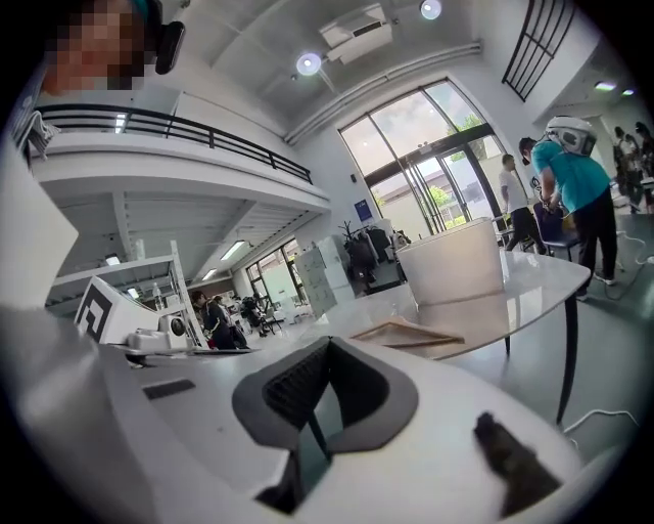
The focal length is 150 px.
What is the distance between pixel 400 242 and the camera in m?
2.985

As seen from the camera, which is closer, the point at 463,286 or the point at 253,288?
the point at 463,286

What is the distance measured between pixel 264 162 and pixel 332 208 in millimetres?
1940

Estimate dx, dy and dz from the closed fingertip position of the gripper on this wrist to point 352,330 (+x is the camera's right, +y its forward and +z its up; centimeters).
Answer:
(9.7, 50.9, -23.4)

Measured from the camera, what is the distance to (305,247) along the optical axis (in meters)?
4.444

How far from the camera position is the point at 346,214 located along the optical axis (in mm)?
3718

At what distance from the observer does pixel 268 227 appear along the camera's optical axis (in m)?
4.111

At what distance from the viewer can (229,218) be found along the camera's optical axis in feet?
9.043

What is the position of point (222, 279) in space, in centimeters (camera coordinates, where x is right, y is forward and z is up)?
(-431.4, 540.8, -72.2)

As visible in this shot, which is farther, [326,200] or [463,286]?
[326,200]

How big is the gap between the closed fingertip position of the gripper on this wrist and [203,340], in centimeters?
153.0

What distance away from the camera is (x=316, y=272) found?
12.706 ft

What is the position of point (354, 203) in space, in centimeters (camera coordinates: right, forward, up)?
(56.7, 359.7, 142.1)

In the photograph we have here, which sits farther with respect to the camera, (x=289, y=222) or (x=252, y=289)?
(x=252, y=289)

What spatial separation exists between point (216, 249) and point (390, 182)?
4.657 meters

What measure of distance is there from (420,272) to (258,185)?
91.92 inches

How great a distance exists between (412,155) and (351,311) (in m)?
3.958

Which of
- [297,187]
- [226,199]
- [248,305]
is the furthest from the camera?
[248,305]

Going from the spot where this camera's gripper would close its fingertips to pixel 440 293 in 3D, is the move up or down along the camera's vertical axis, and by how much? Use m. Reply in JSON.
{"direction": "down", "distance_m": 0.062}

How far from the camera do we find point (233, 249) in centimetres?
342.8

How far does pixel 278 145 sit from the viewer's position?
3.363 m

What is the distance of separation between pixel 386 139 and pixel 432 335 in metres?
4.524

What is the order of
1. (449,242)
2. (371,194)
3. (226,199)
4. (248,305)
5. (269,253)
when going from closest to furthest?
(449,242)
(226,199)
(371,194)
(248,305)
(269,253)

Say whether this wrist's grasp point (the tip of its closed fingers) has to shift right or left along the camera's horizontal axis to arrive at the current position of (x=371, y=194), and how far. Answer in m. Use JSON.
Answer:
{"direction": "right", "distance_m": 0.982}

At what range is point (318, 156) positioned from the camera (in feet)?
12.473

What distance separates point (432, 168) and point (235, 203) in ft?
13.976

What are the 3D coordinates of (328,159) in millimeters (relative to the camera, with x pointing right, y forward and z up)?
(-58, 3696, 2742)
